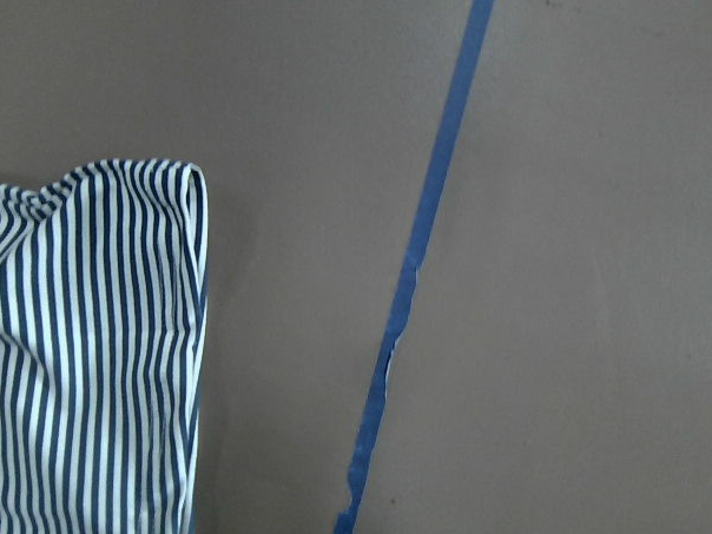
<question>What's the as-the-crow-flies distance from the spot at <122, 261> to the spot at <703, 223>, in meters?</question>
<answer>I'd say 0.295 m.</answer>
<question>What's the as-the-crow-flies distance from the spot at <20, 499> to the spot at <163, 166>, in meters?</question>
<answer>I'd say 0.172 m.</answer>
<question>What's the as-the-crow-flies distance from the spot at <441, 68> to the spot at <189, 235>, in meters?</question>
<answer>I'd say 0.148 m.</answer>
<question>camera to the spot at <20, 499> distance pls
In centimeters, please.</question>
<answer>Depth: 26.1 cm.</answer>
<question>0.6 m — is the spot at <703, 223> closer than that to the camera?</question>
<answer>Yes</answer>
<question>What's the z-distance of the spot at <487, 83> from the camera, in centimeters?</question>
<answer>Its depth is about 27.4 cm.</answer>
